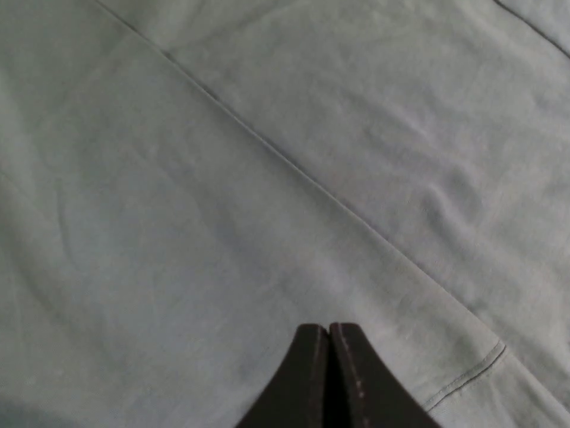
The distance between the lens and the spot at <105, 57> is 28.3 cm.
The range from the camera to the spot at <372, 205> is 28.2 cm.
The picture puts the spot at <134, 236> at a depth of 26.7 cm.
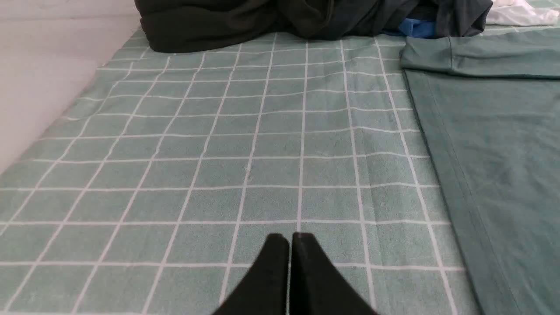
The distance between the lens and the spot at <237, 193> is 32.8 cm.
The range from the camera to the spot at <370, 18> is 53.6 cm.
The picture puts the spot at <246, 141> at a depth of 38.3 cm.
